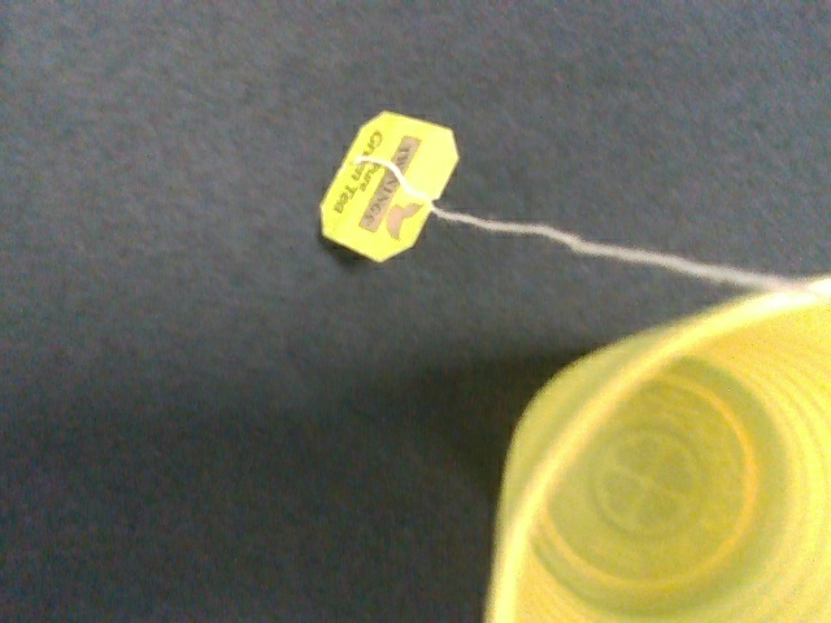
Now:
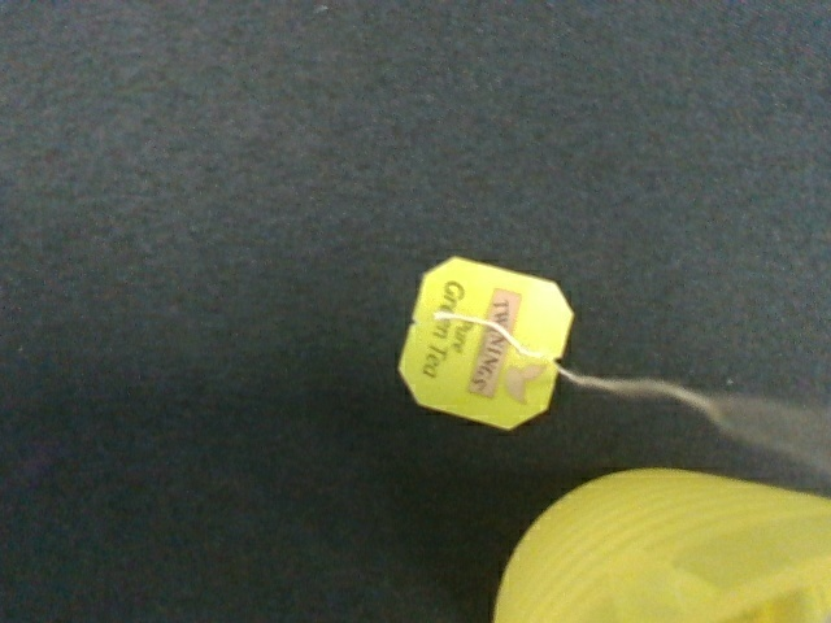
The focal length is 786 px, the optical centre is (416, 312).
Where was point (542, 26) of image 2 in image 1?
out of view
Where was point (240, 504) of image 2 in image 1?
[277, 382]
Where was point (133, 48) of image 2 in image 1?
out of view
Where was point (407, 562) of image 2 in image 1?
[426, 433]
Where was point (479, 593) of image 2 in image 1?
[491, 460]
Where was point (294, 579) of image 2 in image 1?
[325, 449]
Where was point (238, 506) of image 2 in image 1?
[275, 385]
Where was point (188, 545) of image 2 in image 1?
[231, 419]
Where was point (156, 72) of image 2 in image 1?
out of view
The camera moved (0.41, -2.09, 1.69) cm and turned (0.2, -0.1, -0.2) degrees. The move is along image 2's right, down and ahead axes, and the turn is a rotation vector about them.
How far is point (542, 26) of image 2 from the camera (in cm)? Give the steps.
Same point in image 1: out of view, so can't triangulate
Estimated depth ≈ 14.7 cm
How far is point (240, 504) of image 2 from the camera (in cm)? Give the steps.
Same point in image 1: (277, 382)
Lens distortion: small
With the camera's turn undone = (277, 382) rotated by (-0.2, 0.1, 0.2) degrees = (278, 384)
Parallax in y = 384 − 504 = -120 px
Pixels from centre = 384 − 312 = 72 px
Depth = (focal length × move down − pixels from centre × move ahead) ÷ parallax = (786 × (-2.09) − 72 × 1.69) ÷ (-120) = (-1642.74 − 121.68) ÷ (-120) = -1764.42 ÷ (-120) = 14.7 cm
